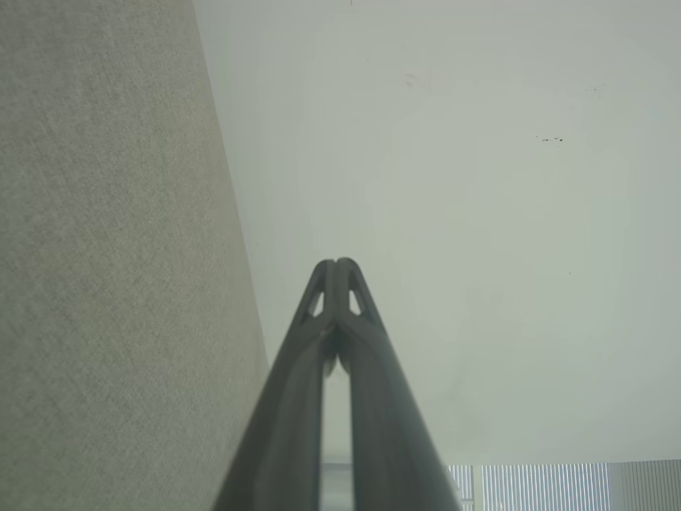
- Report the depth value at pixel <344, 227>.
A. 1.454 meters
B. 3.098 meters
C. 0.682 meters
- C
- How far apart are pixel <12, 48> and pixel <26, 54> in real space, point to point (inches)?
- 0.3 inches
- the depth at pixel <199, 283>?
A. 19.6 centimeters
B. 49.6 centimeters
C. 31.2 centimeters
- C
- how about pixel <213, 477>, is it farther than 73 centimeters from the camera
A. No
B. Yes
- A
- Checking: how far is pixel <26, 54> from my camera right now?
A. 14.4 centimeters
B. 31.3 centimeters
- A
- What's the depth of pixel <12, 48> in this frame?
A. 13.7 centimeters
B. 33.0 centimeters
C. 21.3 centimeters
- A
